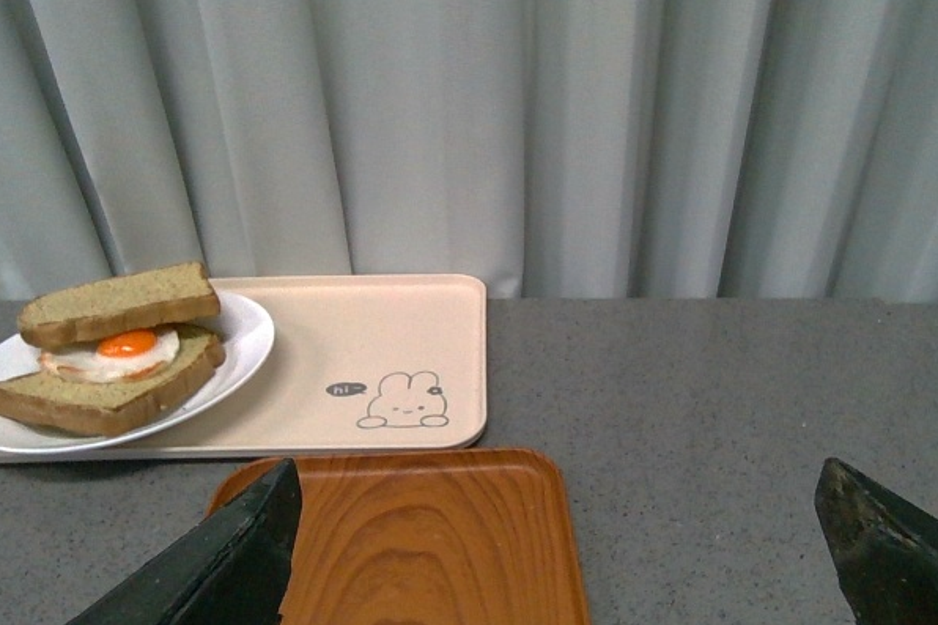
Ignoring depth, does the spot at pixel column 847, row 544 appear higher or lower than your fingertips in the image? lower
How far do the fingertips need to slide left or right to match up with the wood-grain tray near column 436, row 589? left by 0.041 meters
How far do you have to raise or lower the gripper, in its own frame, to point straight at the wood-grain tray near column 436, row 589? down by 0.228 meters
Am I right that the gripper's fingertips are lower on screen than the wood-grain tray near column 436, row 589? no
